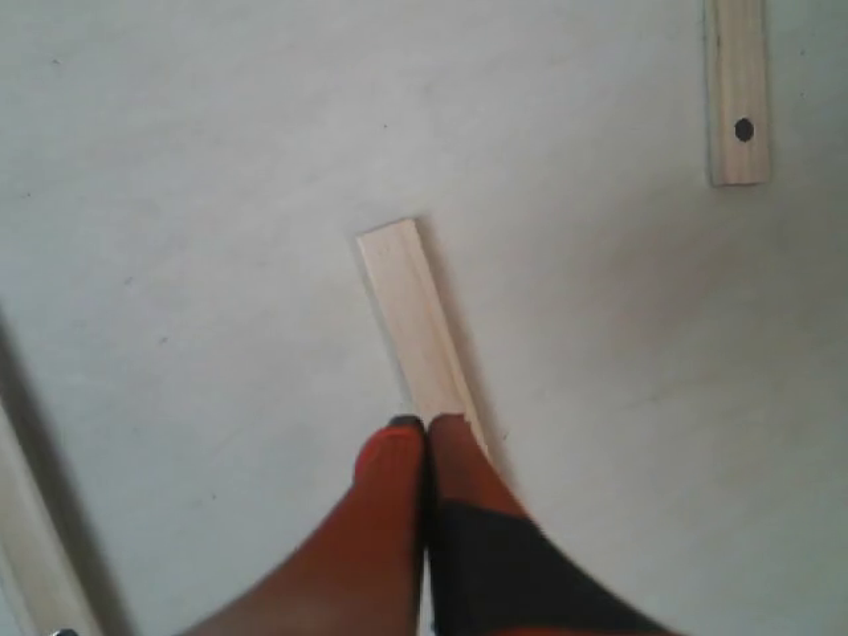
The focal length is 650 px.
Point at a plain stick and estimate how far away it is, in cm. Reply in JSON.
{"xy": [414, 310], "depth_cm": 19.5}
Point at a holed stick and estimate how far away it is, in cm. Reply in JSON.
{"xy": [737, 80], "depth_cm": 21.1}
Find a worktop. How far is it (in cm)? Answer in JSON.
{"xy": [199, 199], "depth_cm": 18.1}
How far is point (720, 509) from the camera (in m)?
0.22
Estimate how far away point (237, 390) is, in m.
0.18
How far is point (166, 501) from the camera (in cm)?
18.1
